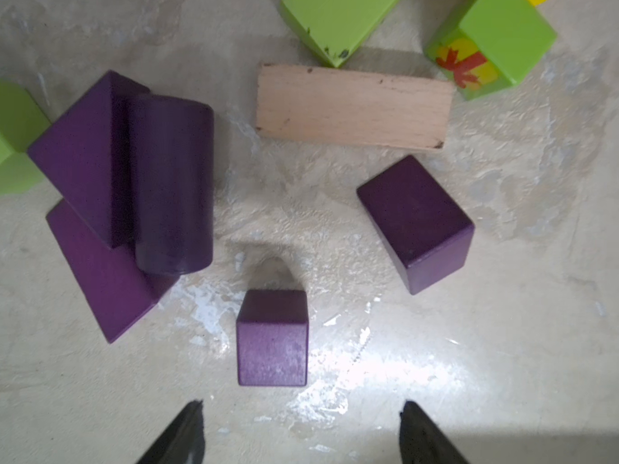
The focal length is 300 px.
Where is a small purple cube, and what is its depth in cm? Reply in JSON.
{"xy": [272, 341], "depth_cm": 12.2}
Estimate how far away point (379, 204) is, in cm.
13.0
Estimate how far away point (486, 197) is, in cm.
14.0
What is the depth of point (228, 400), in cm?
16.3
